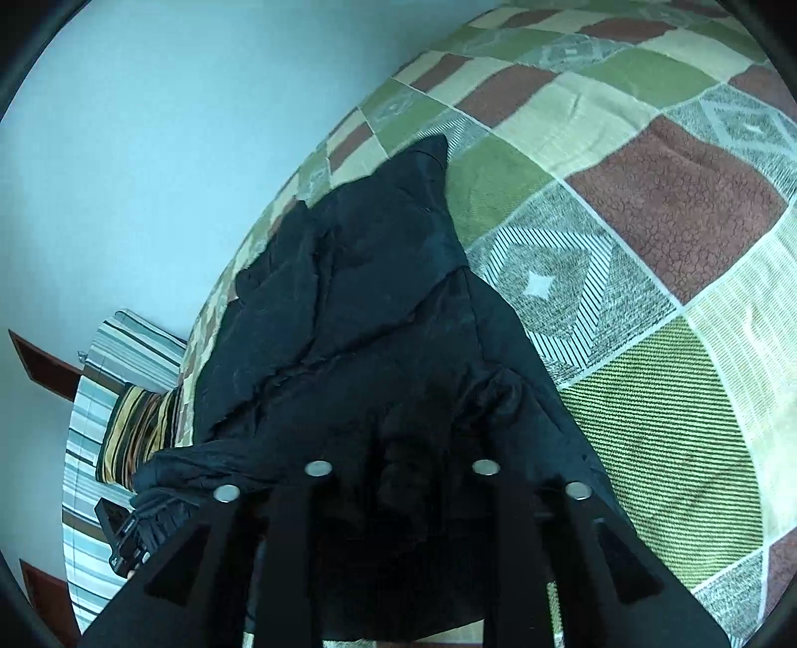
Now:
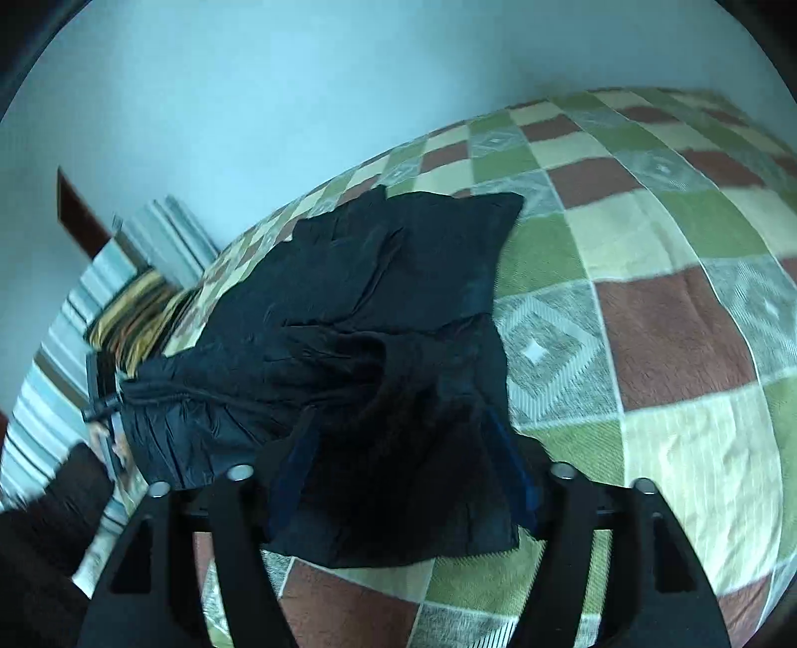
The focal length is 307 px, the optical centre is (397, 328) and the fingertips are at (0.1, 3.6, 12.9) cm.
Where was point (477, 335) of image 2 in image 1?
[464, 298]
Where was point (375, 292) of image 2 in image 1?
[329, 304]
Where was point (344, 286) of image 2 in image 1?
[294, 314]
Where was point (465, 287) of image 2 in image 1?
[423, 248]
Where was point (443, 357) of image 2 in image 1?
[437, 343]
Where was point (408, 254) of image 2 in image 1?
[345, 248]
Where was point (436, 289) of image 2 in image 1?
[390, 268]
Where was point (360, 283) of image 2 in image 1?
[308, 302]
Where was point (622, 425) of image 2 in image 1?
[689, 321]
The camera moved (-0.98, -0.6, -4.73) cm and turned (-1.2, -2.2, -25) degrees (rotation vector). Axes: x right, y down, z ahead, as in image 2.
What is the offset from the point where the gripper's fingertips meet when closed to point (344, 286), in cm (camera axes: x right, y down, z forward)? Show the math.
Same point in image 1: (294, 314)
Lens distortion: too large to triangulate
Estimated depth ~ 28.5 cm
Right of the camera = (x - centre x) * depth / focal length = (344 - 397) * 28.5 / 307 = -4.9 cm
Down from the camera = (y - centre y) * depth / focal length = (286 - 328) * 28.5 / 307 = -3.9 cm
Offset = (right, down, depth) - fingertips = (-4.9, -3.9, 28.5) - (0.1, 3.6, 12.9) = (-5.0, -7.5, 15.6) cm
Between the fingers? no
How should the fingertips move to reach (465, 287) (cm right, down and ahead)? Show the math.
Same point in image 1: (423, 248)
Lens distortion: small
With the camera's turn undone = (423, 248) rotated by (1.2, 2.2, 25) degrees = (468, 262)
Parallax in y = 262 - 287 = -25 px
Pixels from centre = 262 - 328 = -66 px
Depth = (focal length * move down - pixels from centre * move ahead) / parallax = (307 * (-0.6) - (-66) * (-4.73)) / (-25) = (-184.2 - 312.18) / (-25) = -496.38 / (-25) = 19.9 cm
Right of the camera = (x - centre x) * depth / focal length = (465 - 397) * 19.9 / 307 = 4.4 cm
Down from the camera = (y - centre y) * depth / focal length = (287 - 328) * 19.9 / 307 = -2.7 cm
Offset = (right, down, depth) - fingertips = (4.4, -2.7, 19.9) - (0.1, 3.6, 12.9) = (4.3, -6.3, 7.0) cm
Between the fingers? no
